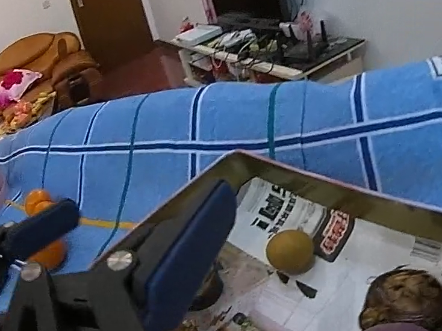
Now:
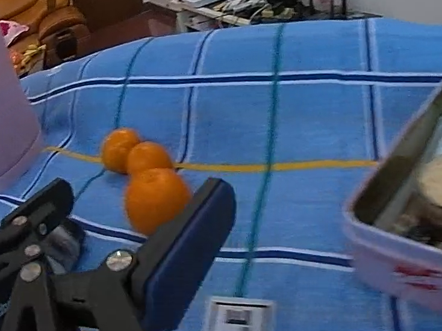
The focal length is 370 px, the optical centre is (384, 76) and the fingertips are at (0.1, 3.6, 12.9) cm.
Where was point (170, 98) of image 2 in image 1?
[72, 163]
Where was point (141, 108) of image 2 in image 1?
[56, 171]
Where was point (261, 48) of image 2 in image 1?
[127, 119]
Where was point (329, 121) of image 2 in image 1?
[163, 187]
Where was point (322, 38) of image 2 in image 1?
[165, 109]
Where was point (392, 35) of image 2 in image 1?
[217, 103]
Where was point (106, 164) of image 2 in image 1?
[27, 215]
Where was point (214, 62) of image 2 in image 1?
[98, 132]
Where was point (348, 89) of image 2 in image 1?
[178, 158]
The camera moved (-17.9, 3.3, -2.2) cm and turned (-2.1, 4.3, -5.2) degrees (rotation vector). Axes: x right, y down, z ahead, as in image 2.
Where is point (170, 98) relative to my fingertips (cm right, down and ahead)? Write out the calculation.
Same point in image 1: (72, 163)
Lens distortion: too large to triangulate
Estimated depth ≈ 28.3 cm
Right of the camera ≈ -18.5 cm
Down from the camera ≈ 1.9 cm
From the fingertips = (right, down, depth) - fingertips = (-18.5, 1.9, 28.3) - (0.1, 3.6, 12.9) = (-18.6, -1.7, 15.4) cm
Would closing now pinch that exact spot? no
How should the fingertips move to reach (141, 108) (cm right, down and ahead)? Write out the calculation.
Same point in image 1: (56, 171)
Lens distortion: too large to triangulate
Estimated depth ≈ 27.7 cm
Right of the camera ≈ -21.6 cm
Down from the camera ≈ 2.8 cm
From the fingertips = (right, down, depth) - fingertips = (-21.6, 2.8, 27.7) - (0.1, 3.6, 12.9) = (-21.7, -0.8, 14.8) cm
Would closing now pinch that exact spot? no
